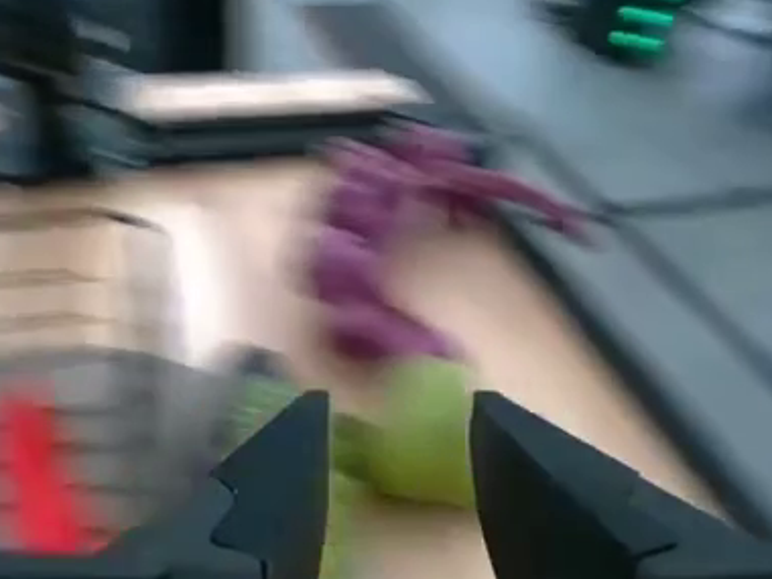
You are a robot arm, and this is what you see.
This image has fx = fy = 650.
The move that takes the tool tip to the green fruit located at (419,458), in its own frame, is 3.4 cm to the right, 12.9 cm down and 19.5 cm forward.
